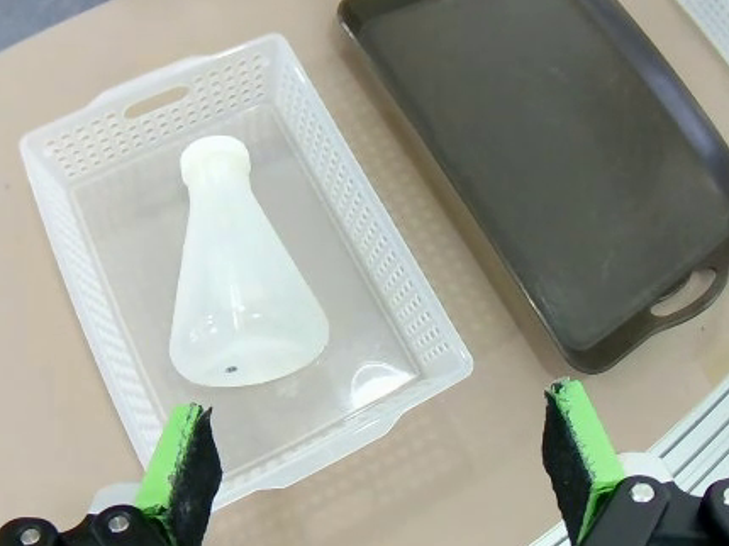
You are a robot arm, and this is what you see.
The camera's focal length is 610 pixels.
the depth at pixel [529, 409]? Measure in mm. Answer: Pixel [529, 409] appears at a camera distance of 462 millimetres.
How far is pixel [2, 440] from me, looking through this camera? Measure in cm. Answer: Relative to the camera, pixel [2, 440] sits at a depth of 39.8 centimetres.
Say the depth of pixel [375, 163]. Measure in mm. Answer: From the lens, pixel [375, 163] is about 502 millimetres away.
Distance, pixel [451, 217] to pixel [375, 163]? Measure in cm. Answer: The Euclidean distance from pixel [451, 217] to pixel [375, 163] measures 7.7 centimetres.
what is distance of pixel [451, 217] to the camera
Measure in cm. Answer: In this image, the depth of pixel [451, 217] is roughly 49.8 centimetres.
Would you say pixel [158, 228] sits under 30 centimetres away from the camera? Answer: No
